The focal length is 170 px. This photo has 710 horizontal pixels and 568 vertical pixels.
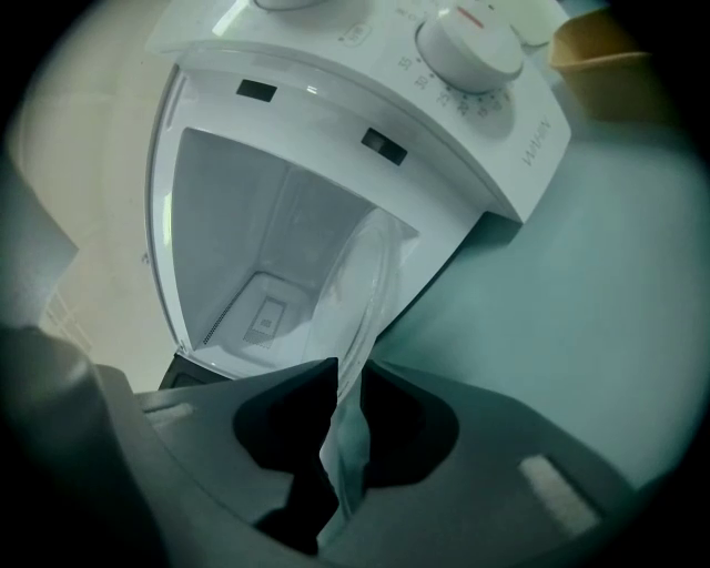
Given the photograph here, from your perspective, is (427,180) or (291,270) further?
(291,270)

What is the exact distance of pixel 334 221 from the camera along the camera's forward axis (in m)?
0.35

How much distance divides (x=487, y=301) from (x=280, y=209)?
377mm

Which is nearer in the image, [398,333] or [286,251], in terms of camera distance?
[398,333]

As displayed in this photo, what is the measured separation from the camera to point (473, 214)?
3.68 inches

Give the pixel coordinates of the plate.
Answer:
(362,321)

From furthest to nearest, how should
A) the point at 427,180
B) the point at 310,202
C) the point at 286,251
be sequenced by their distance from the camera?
the point at 286,251, the point at 310,202, the point at 427,180

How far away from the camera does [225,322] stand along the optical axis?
253 millimetres

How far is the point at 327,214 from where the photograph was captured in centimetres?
34.4

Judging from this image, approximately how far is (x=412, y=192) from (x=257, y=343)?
32.9 cm

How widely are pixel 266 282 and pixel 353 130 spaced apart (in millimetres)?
393

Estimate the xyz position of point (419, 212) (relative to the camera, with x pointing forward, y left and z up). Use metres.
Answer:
(0.095, -0.041, 0.040)

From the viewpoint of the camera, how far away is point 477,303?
0.09 m

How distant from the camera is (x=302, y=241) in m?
0.38

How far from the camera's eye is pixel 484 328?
8.3 cm

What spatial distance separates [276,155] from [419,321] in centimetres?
15.6

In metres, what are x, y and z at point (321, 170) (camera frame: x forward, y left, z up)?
(0.081, 0.017, 0.059)

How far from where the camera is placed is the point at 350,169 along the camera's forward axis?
8.1 centimetres
